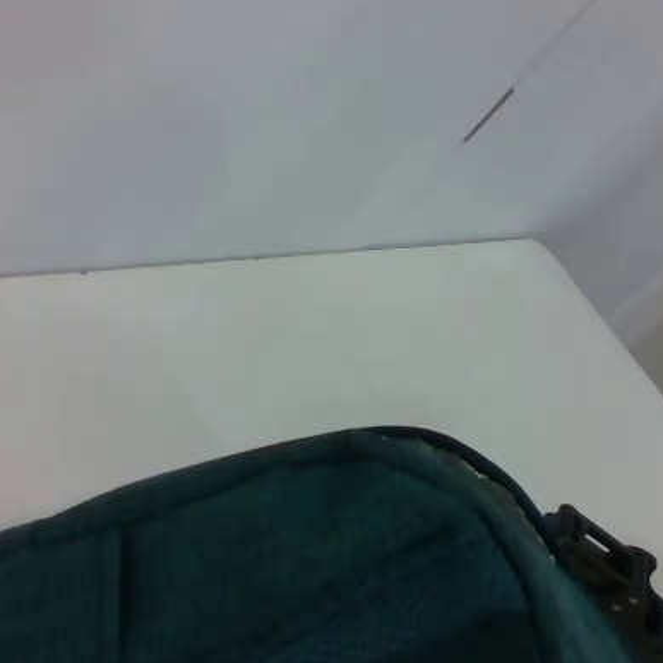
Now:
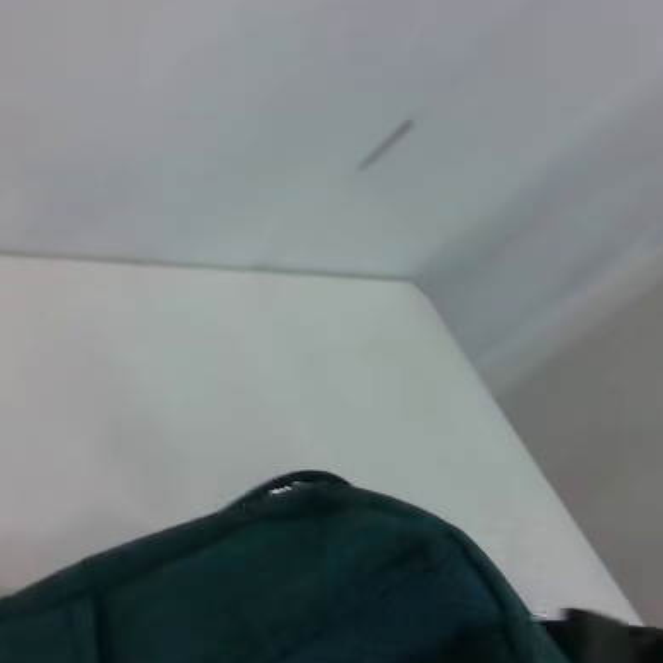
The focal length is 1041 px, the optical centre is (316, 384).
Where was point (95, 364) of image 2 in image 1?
[220, 357]
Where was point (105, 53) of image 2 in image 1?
[199, 79]
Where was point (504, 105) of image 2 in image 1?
[604, 60]
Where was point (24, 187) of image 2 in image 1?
[142, 204]
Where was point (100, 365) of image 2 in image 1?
[225, 358]
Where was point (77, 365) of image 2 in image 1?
[204, 360]
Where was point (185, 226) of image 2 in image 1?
[295, 218]
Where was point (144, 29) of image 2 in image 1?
[232, 52]
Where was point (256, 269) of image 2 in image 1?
[370, 247]
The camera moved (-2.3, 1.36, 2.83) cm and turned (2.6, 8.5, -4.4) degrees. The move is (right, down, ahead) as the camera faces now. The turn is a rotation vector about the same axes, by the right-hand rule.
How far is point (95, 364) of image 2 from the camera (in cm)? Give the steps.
Same point in image 1: (220, 357)
Lens distortion: small
With the camera's turn undone = (220, 357) rotated by (-2.6, -8.5, 4.4) degrees = (62, 391)
Disparity in x = 62 - 95 = -33 px
Pixels from centre = 62 - 316 = -254 px
Depth = (focal length * move right - pixels from centre * move ahead) / disparity = (1041 * (-2.3) - (-254) * 2.83) / (-33) = (-2394.3 - (-718.82)) / (-33) = -1675.48 / (-33) = 50.8 cm
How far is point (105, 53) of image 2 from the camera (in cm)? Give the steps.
Same point in image 1: (199, 79)
Lens distortion: small
With the camera's turn undone = (199, 79) rotated by (-2.6, -8.5, 4.4) degrees = (64, 108)
Disparity in y = 108 - 53 = 55 px
Pixels from centre = 108 - 384 = -276 px
Depth = (focal length * move down - pixels from centre * move ahead) / disparity = (1041 * 1.36 - (-276) * 2.83) / 55 = (1415.76 - (-781.08)) / 55 = 2196.84 / 55 = 39.9 cm
